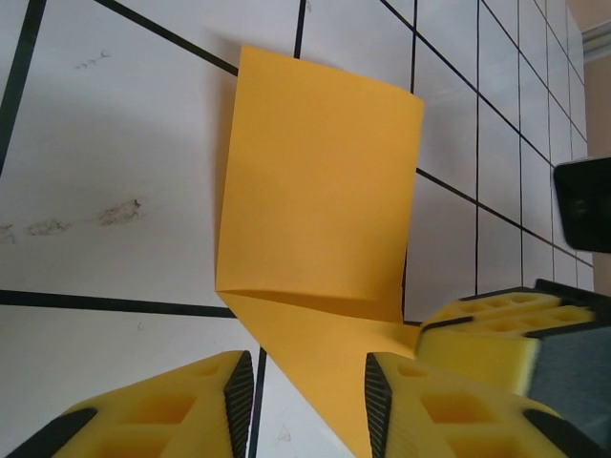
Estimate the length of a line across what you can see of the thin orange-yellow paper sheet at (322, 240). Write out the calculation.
Physical span ≈ 15.0 cm
Endpoints: (305, 396), (341, 71)
Span in pixels = √((341 − 305)² + (396 − 71)²) = 327 px
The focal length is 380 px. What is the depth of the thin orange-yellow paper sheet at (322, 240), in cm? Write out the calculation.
Distance from the camera = focal length × physical span ÷ span in pixels = 380 × 15.0 ÷ 327 = 17.4 cm
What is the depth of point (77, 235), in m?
0.12
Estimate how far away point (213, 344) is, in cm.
14.3
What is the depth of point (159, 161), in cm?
13.5
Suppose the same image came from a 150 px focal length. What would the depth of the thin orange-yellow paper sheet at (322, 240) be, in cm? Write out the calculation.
Distance from the camera = focal length × physical span ÷ span in pixels = 150 × 15.0 ÷ 327 = 6.9 cm
